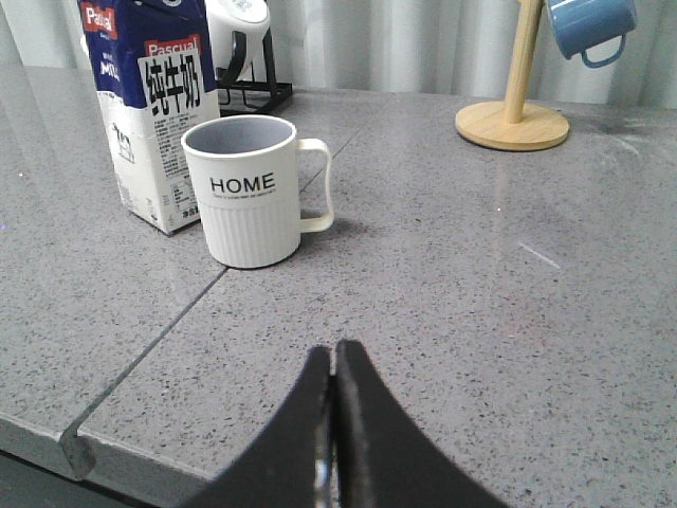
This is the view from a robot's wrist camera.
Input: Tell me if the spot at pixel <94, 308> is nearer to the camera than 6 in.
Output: no
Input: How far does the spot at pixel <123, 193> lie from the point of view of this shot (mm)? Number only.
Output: 466
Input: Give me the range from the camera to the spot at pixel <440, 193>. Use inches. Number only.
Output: 19.4
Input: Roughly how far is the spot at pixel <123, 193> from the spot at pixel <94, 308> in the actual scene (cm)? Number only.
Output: 13.3
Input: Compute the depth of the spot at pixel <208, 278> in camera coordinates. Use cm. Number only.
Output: 39.3
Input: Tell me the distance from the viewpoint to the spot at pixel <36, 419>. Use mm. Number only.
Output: 290
